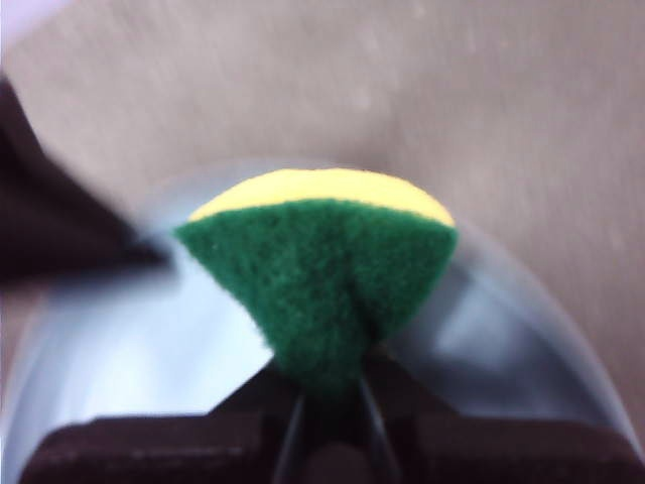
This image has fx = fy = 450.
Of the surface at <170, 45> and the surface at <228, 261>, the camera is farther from the surface at <170, 45>.
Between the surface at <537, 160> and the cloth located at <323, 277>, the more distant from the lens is the surface at <537, 160>.
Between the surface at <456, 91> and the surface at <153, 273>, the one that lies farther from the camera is the surface at <456, 91>.
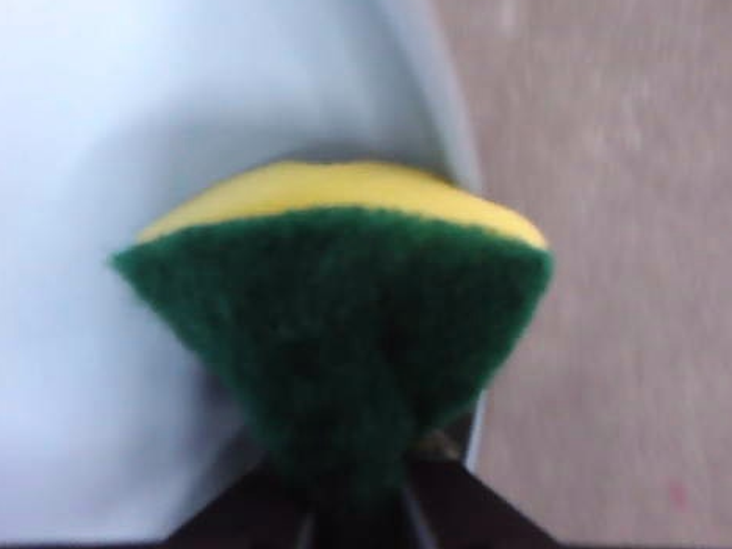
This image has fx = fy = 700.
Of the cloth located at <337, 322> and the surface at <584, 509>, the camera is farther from the surface at <584, 509>.
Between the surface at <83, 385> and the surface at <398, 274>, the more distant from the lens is the surface at <83, 385>.
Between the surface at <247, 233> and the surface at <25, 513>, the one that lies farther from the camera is the surface at <25, 513>.
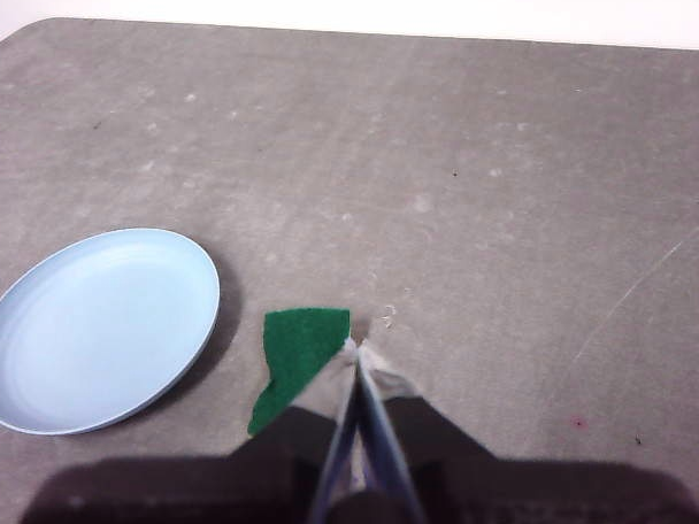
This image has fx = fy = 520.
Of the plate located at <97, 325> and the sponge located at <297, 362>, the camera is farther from the plate.
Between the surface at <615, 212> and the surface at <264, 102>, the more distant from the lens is the surface at <264, 102>.
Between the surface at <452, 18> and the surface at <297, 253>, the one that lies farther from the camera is the surface at <452, 18>.
